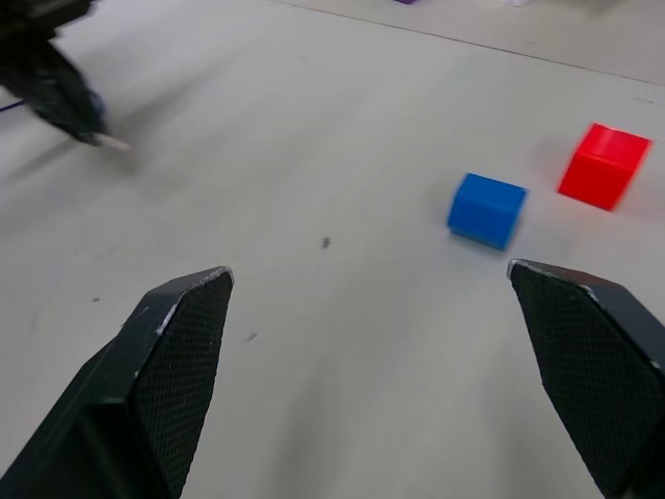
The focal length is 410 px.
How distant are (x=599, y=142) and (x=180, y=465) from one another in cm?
23.2

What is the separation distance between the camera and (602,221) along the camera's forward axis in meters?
0.205

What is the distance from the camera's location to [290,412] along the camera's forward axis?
15.4 centimetres

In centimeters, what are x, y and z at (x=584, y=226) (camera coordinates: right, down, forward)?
(12.8, -1.0, 20.5)

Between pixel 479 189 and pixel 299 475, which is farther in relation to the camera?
pixel 479 189

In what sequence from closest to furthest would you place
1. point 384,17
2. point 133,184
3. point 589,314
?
point 589,314
point 133,184
point 384,17

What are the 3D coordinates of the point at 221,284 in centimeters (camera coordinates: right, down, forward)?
(-2.6, 0.9, 9.7)

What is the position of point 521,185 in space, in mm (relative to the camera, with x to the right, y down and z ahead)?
(106, -34, 226)

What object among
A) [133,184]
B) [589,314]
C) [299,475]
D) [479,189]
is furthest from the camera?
[133,184]

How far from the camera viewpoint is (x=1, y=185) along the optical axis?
280 millimetres

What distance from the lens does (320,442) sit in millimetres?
148

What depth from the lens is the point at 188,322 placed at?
74 millimetres

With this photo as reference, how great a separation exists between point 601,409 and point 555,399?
0.015 m

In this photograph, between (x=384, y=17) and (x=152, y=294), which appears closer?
(x=152, y=294)

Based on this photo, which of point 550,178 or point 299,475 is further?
point 550,178

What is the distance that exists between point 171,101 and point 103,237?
0.464ft

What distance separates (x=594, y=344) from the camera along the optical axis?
69 millimetres

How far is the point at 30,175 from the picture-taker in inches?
11.17

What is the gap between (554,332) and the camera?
82mm

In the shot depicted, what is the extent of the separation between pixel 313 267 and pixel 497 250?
0.091 meters

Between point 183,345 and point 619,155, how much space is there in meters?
0.222

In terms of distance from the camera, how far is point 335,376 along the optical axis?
16.4cm
